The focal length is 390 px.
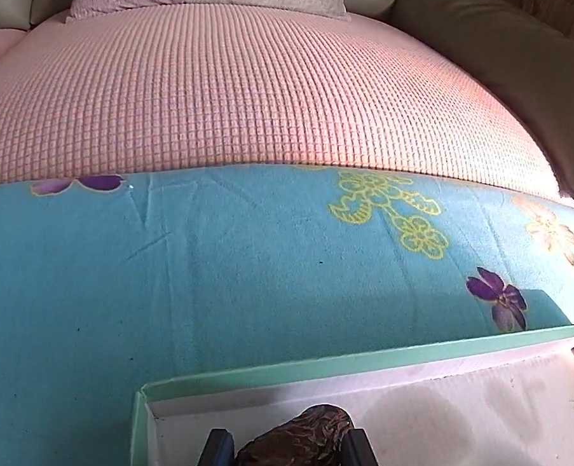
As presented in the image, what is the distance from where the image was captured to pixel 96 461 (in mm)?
117

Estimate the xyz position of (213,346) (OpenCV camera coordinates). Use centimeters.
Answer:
(-3.2, 4.8, 15.9)

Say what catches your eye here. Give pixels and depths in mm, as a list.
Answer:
- pink quilted seat cover (225, 100): 303 mm

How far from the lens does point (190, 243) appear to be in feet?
0.64

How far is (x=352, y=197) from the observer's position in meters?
0.25

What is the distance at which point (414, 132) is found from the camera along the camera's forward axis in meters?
0.34

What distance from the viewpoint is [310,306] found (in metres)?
0.18

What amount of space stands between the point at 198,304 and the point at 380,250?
4.20 inches

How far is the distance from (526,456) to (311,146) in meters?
0.25

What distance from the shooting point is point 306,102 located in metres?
0.32

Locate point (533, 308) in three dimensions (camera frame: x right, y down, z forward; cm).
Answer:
(16.6, 4.0, 22.2)

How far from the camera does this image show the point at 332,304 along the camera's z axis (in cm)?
18.6

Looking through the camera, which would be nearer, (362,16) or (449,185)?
(449,185)

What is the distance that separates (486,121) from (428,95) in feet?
0.26

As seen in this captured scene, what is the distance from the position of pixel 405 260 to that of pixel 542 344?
0.309 ft

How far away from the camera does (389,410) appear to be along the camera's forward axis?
0.15 metres

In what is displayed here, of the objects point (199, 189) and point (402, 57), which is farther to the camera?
point (402, 57)

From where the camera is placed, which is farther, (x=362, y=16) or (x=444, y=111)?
(x=362, y=16)
